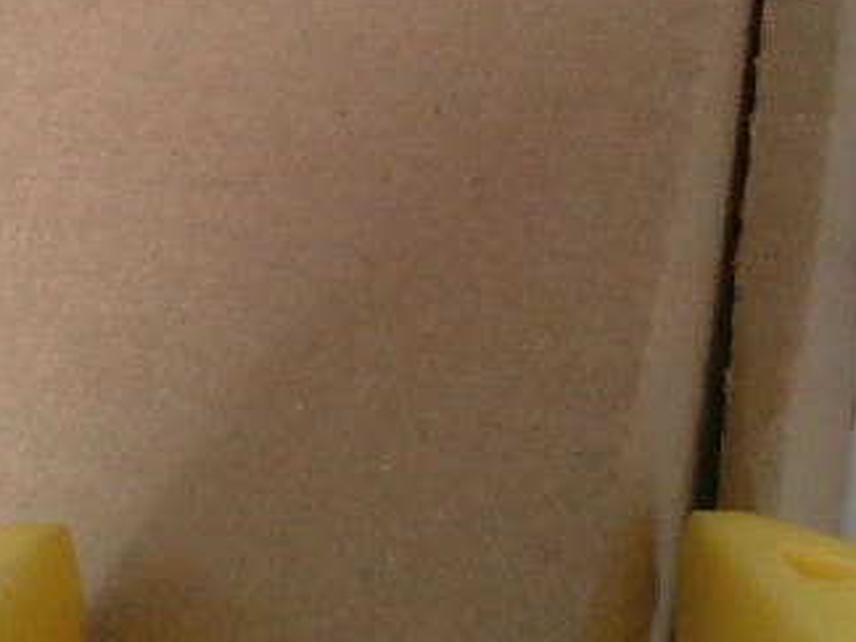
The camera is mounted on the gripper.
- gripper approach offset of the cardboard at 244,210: 3.7 centimetres.
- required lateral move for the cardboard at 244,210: Left.
